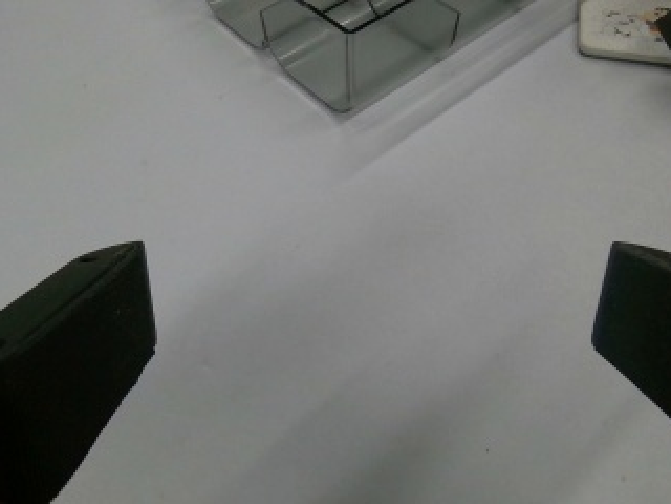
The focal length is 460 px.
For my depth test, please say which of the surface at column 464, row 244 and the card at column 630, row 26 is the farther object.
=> The card at column 630, row 26
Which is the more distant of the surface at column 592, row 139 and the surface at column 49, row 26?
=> The surface at column 49, row 26
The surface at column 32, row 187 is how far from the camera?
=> 7.4 inches
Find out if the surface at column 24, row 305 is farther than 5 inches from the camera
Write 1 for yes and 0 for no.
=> 0
